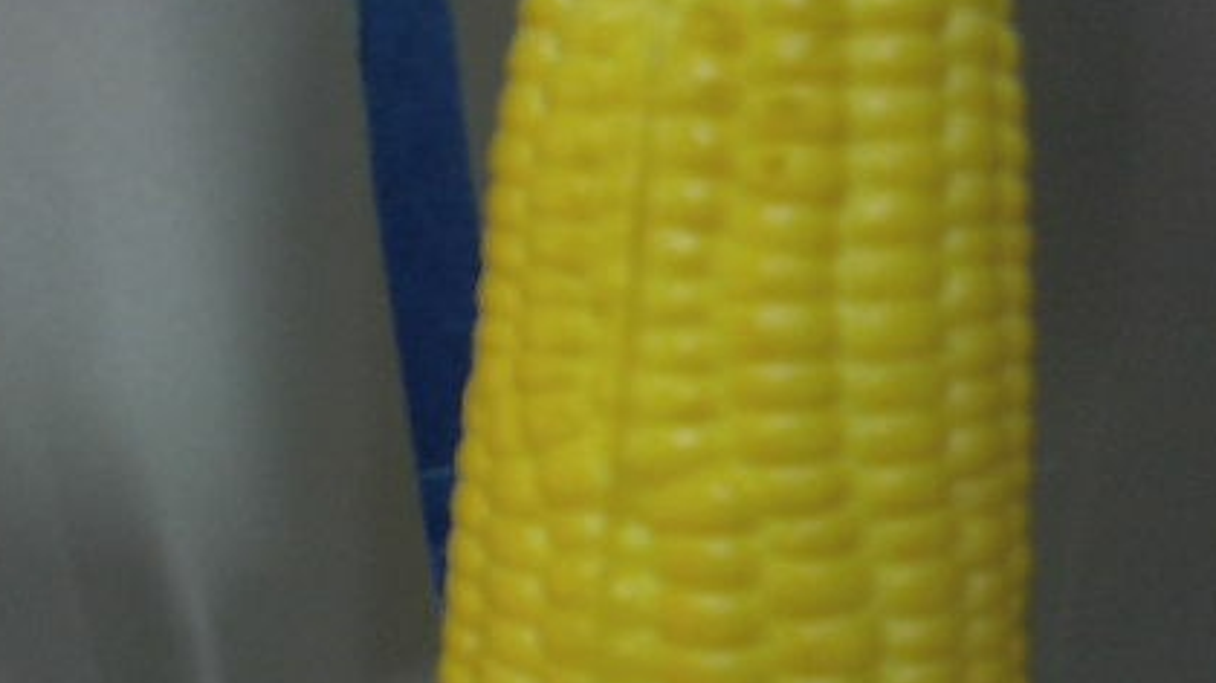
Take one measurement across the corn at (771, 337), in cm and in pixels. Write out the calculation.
Physical size ≈ 4.4 cm
Edges: (476, 330), (1032, 344)
Apparent size = √((1032 − 476)² + (344 − 330)²) = 556 px
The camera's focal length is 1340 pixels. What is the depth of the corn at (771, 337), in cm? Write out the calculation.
Distance from the camera = focal length × physical size ÷ apparent size = 1340 × 4.4 ÷ 556 = 10.6 cm
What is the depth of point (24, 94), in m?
0.135
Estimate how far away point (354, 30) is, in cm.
13.4
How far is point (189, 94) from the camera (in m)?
0.135
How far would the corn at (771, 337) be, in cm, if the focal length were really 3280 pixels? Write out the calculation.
Distance from the camera = focal length × physical size ÷ apparent size = 3280 × 4.4 ÷ 556 = 26.0 cm
